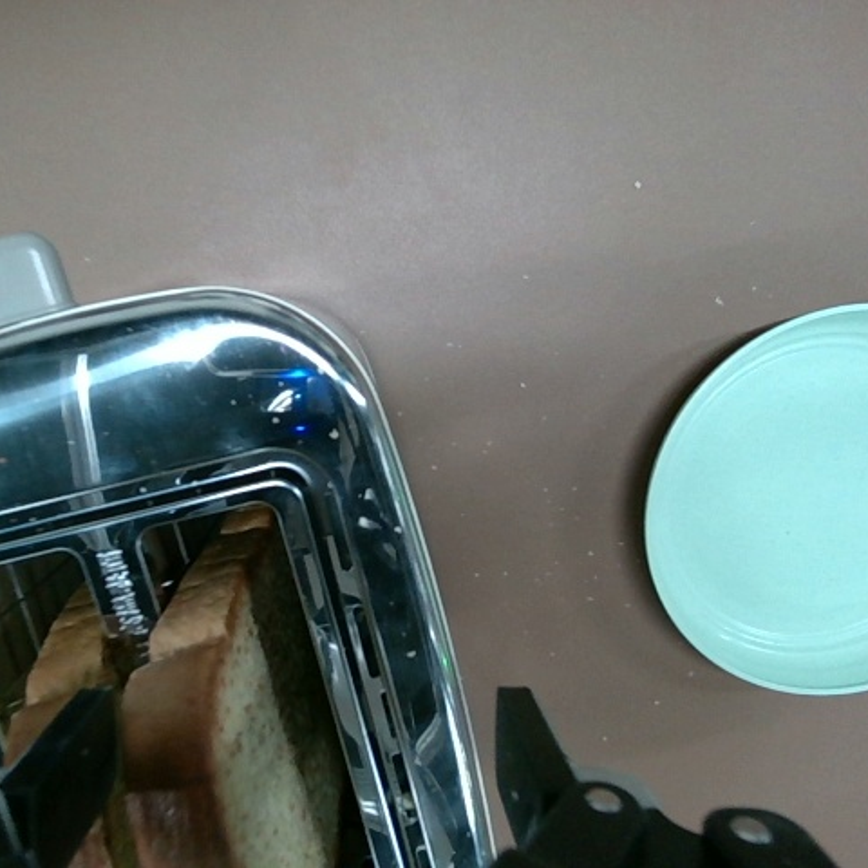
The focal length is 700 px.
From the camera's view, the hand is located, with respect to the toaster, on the right.
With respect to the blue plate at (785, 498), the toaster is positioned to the left in the frame.
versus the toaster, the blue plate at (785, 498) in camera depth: farther
